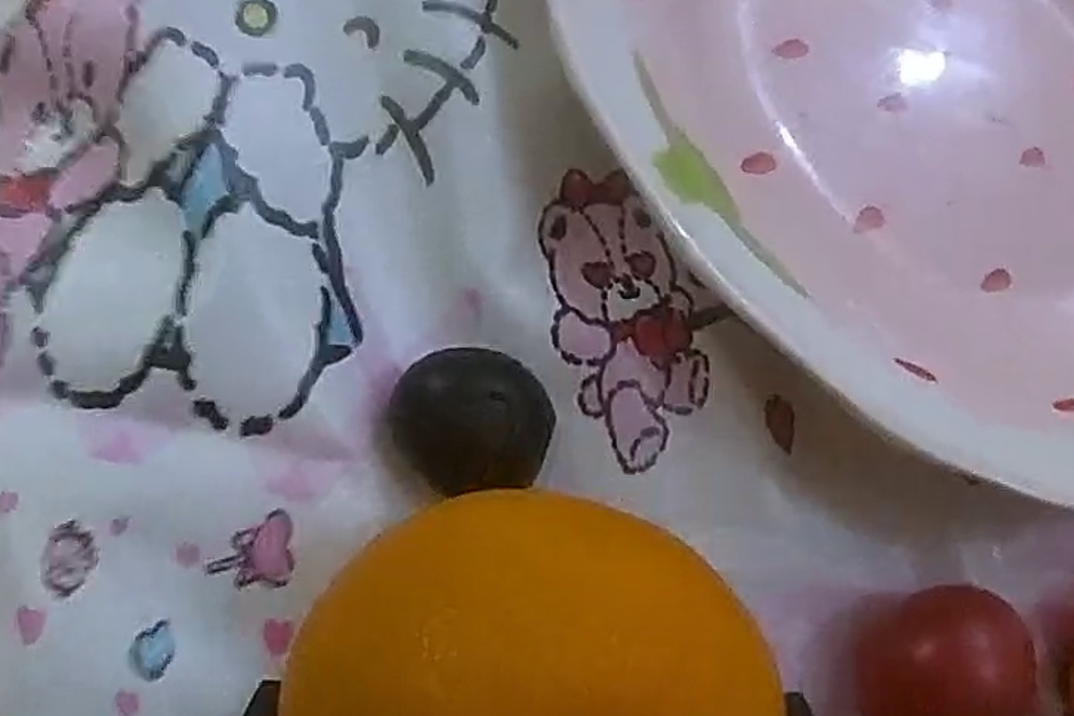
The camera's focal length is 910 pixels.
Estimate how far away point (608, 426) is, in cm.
14.5
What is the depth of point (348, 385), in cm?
13.7
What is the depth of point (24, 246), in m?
0.128
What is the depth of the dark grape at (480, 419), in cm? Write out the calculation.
Real size ≈ 2.5 cm
Endpoints: (385, 430), (553, 411)
Size in pixels = √((553 - 385)² + (430 - 411)²) = 169 px
Depth = focal length × real size / size in pixels = 910 × 2.5 / 169 = 13.5 cm
